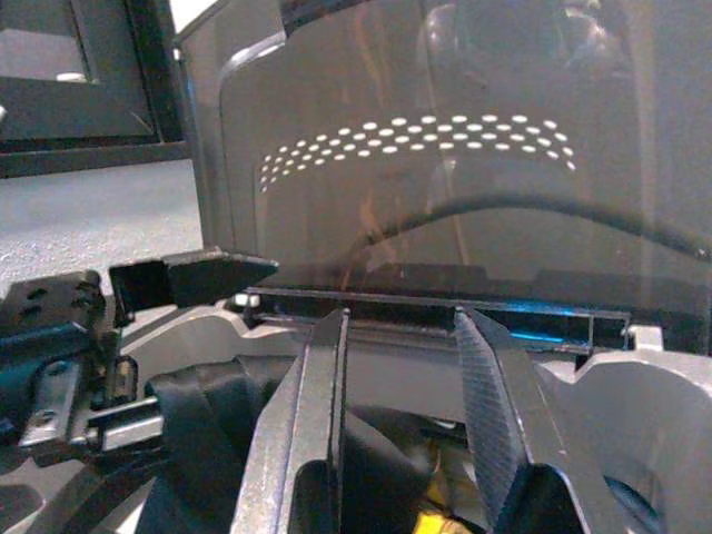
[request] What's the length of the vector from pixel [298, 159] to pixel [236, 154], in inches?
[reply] Looks like 2.7 in.
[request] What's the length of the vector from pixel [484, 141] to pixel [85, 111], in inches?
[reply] Looks like 18.7 in.
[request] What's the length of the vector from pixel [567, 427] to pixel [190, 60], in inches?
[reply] Looks like 17.8 in.
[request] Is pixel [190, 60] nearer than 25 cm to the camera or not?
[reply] no
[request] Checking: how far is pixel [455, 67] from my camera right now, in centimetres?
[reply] About 30.3 cm from the camera.
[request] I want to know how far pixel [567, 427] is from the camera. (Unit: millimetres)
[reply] It's 71 mm away.
